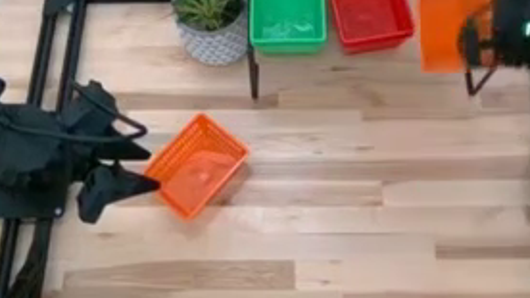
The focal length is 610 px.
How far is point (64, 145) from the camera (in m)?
0.672
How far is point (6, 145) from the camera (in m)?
0.571
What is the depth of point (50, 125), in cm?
59.6
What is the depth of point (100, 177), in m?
0.640
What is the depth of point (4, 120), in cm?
57.3
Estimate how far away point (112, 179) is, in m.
0.645
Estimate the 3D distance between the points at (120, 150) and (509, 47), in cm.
49.2
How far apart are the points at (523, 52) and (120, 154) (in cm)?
50.9
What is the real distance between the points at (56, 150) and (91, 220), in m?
0.086
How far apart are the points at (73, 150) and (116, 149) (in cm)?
8.9
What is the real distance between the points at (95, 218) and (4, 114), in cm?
14.9
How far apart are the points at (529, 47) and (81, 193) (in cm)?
52.7
